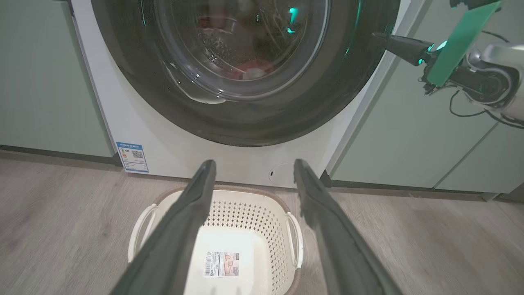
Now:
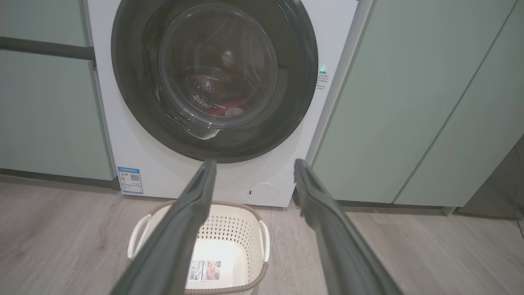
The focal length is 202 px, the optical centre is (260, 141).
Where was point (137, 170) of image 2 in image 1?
[139, 146]
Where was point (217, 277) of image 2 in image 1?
[235, 273]
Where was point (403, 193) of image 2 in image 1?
[446, 179]
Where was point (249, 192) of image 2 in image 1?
[271, 173]
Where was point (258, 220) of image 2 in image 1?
[286, 212]
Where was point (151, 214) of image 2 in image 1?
[156, 204]
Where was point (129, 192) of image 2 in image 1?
[133, 170]
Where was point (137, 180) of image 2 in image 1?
[140, 157]
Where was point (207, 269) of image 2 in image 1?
[224, 263]
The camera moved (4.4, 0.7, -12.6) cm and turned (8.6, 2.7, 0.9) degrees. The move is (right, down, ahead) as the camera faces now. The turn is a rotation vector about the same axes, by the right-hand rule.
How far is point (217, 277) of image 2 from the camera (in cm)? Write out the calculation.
In image 1: (235, 273)
Lens distortion: small
With the camera's turn undone = (235, 273) rotated by (-8.6, -2.7, -0.9) degrees = (224, 323)
Shift in y = 323 - 277 = 46 px
Pixels from centre = 323 - 141 = 182 px
Depth = (focal length * move down - pixels from centre * move ahead) / shift = (202 * 0.7 - 182 * (-12.6)) / 46 = (141.4 - (-2293.2)) / 46 = 2434.6 / 46 = 52.9 cm
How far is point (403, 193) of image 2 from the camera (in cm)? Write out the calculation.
In image 1: (446, 179)
Lens distortion: too large to triangulate
Depth ≈ 82.4 cm
